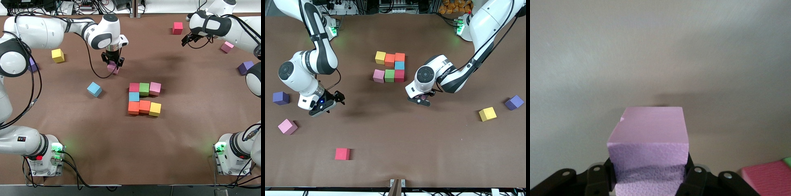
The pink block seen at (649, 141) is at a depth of 11.7 cm.
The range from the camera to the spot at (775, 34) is 18.2 cm.
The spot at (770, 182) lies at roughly 20.7 cm from the camera.
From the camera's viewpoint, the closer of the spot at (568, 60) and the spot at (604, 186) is the spot at (604, 186).
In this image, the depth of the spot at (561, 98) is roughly 21.5 cm.
